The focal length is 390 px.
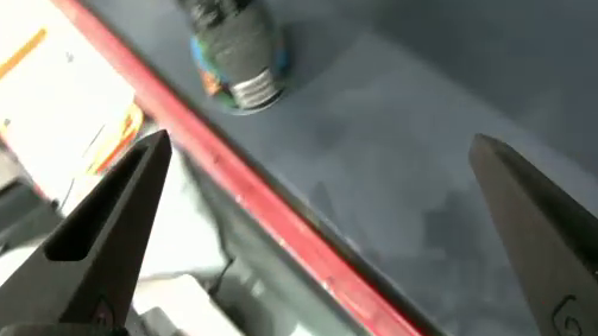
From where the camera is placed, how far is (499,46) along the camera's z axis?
306 millimetres

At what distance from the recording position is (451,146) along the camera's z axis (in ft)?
0.91

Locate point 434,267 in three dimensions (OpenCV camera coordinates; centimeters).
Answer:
(8.6, 6.3, 24.8)

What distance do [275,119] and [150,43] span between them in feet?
0.44

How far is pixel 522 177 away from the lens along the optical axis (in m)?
0.10

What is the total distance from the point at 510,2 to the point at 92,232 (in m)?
0.36

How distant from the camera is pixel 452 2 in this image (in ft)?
1.07

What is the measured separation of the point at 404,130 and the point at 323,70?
8.2cm

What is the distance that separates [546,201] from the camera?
9.0 centimetres

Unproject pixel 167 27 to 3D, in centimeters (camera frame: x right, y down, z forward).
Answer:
(-11.6, -12.4, 33.7)

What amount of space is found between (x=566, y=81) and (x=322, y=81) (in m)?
0.18

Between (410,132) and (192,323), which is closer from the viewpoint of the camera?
(410,132)

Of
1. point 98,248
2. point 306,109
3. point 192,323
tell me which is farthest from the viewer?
point 192,323

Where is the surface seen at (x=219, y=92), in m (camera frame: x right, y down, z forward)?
(-0.058, -0.056, 0.282)

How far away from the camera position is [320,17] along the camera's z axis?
13.22 inches

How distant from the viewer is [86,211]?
0.281 feet

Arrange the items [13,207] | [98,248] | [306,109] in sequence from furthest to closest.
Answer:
[13,207]
[306,109]
[98,248]

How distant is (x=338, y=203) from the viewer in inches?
10.65

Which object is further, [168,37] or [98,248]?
[168,37]

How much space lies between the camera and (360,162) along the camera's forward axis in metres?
0.28

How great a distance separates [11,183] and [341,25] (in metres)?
0.40

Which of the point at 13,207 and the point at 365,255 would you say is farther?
the point at 13,207

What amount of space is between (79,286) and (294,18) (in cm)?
31.2
